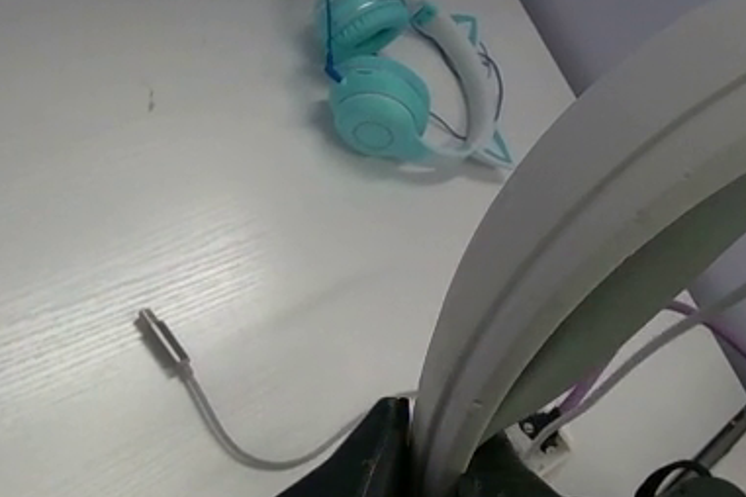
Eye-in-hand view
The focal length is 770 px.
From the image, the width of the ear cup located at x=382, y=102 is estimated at 0.08 m.
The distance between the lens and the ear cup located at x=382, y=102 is 0.62 m.
